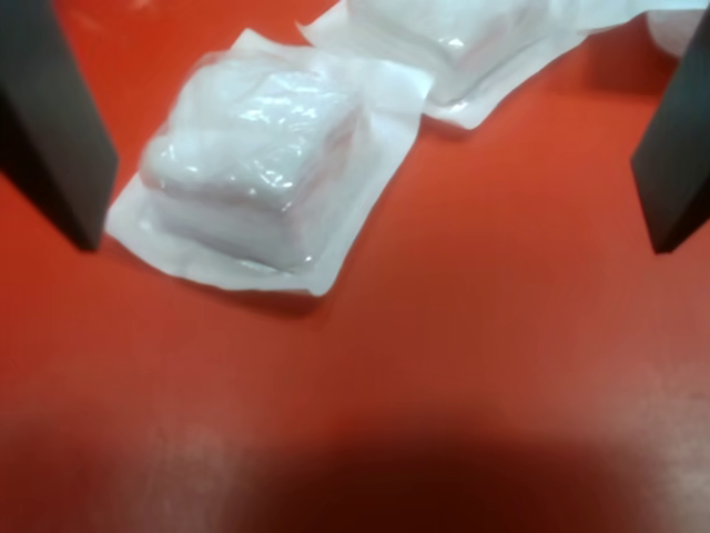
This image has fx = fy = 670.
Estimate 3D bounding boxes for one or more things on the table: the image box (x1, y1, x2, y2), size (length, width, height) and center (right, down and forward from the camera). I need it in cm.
white gauze package: [108, 31, 433, 295], [8.6, 6.8, 2.9], [-2.5, -3.7, 18.8] cm

